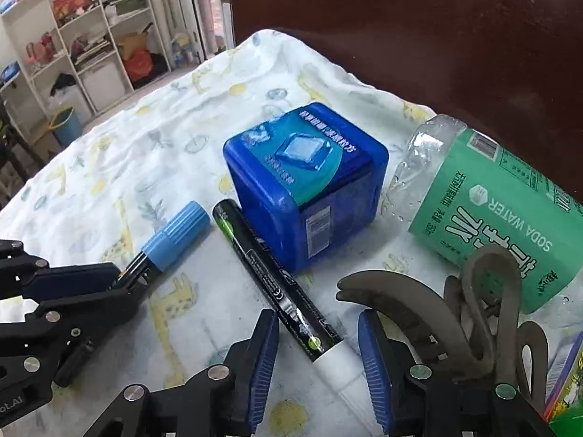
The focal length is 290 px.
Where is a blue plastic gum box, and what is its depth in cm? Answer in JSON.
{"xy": [306, 171], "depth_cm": 10.3}
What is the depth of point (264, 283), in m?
0.12
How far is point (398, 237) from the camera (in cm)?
14.8
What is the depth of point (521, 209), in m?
0.09
